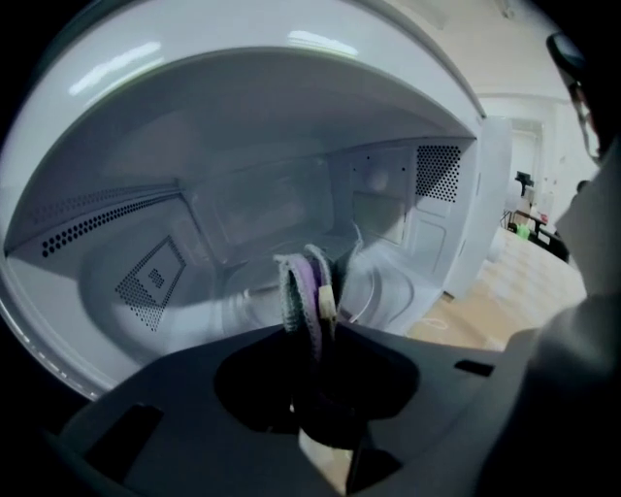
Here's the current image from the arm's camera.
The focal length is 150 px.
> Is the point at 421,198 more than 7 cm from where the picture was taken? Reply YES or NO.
YES
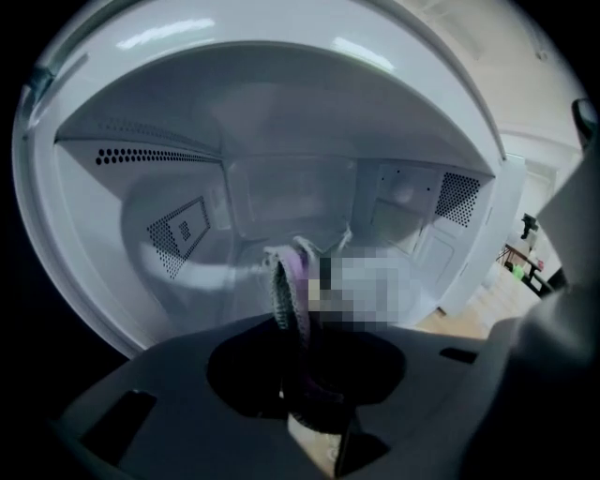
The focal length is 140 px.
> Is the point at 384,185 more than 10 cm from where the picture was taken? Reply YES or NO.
YES
